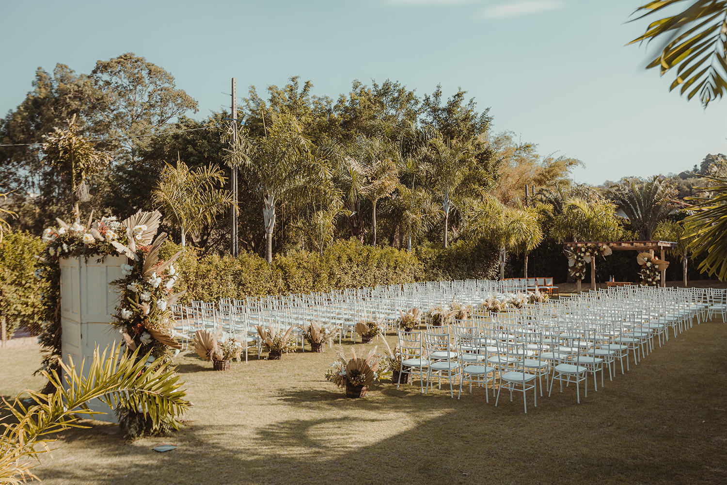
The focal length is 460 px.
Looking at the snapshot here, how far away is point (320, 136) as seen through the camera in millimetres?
26297

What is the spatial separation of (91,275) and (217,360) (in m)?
3.09

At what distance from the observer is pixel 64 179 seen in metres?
13.3

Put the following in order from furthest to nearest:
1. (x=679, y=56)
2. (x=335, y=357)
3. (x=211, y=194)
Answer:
(x=211, y=194) > (x=335, y=357) > (x=679, y=56)

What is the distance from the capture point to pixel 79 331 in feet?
20.0

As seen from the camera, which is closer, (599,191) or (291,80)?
(291,80)

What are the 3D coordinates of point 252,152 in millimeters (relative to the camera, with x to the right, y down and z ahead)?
(-3954, -3210, 16516)

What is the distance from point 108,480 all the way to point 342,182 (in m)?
18.9

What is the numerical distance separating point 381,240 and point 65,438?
24105mm

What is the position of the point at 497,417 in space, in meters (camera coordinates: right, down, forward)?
(1.73, 2.26, 5.96)

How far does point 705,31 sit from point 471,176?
79.9 ft

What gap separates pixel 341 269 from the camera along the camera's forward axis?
18.5 m

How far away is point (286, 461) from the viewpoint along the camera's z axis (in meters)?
4.63

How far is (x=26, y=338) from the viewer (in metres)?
10.9

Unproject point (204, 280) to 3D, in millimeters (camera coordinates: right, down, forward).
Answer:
(-4752, 1121, 13805)

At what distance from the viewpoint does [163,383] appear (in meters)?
3.87

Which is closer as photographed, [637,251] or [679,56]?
[679,56]

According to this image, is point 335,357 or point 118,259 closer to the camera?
point 118,259

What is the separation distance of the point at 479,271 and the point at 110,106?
975 inches

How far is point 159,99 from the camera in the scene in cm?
3109

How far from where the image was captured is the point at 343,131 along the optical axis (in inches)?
1105

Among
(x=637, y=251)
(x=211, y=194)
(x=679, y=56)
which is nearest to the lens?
(x=679, y=56)

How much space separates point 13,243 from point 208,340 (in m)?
5.15
